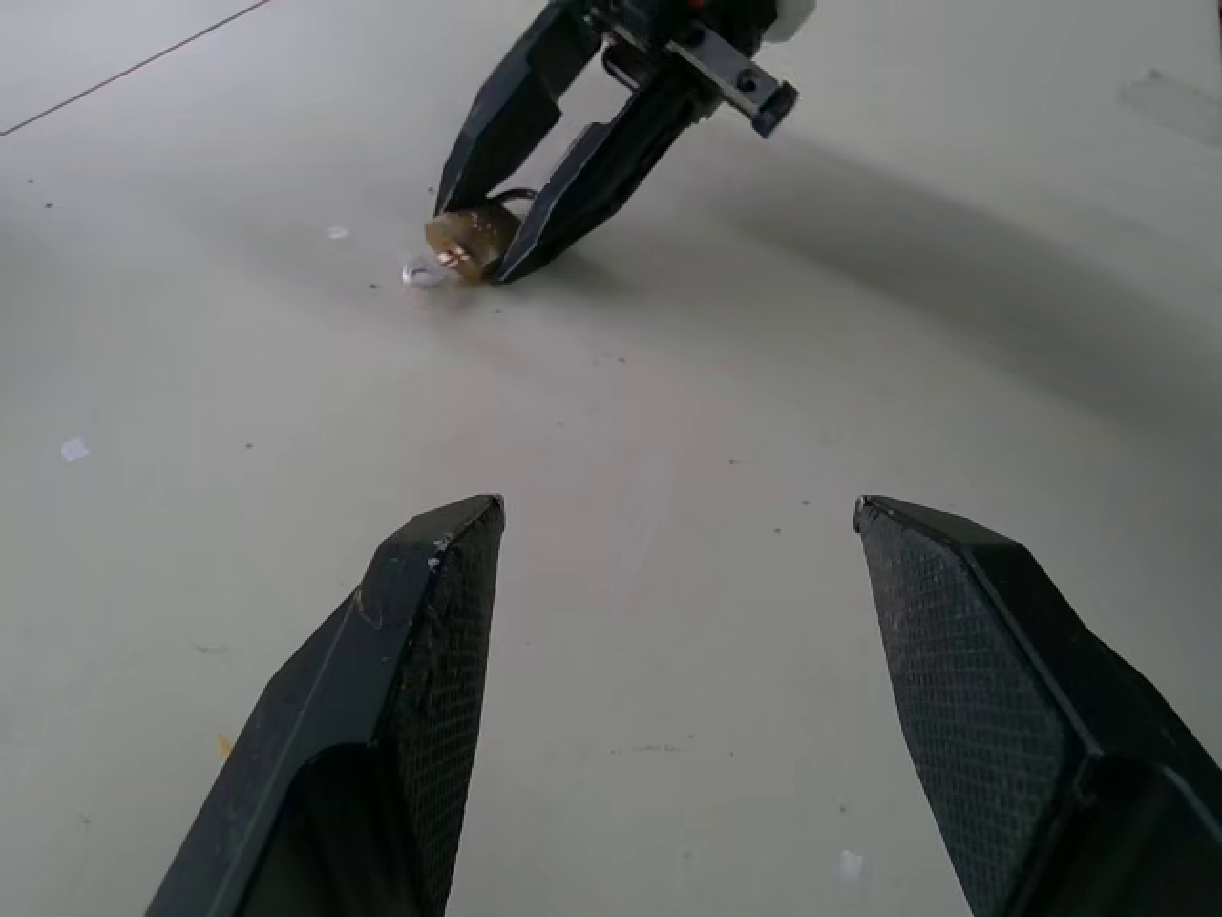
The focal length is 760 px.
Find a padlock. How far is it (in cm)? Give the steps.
Pixel: (468, 239)
Edges: (440, 216), (502, 253)
Apparent span = √((502 − 440)² + (253 − 216)²) = 72 px
Physical span ≈ 2.3 cm
Distance from the camera = focal length × physical span ÷ apparent span = 760 × 2.3 ÷ 72 = 24.3 cm
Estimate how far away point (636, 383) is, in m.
0.217
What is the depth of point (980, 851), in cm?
6.9
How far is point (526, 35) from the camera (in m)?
0.234
